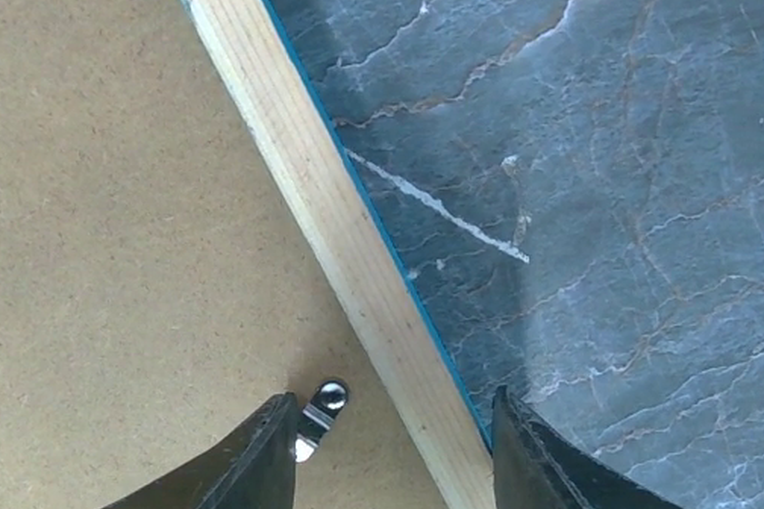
the wood strip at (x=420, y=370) distance from lens: 15.4 cm.
the small metal clip left/right of gripper: Left.
the small metal clip forward separation from the jaw tips along the approach axis: 0.7 cm.
the wood strip lateral position vs fingertips: Right: 0.6 cm.
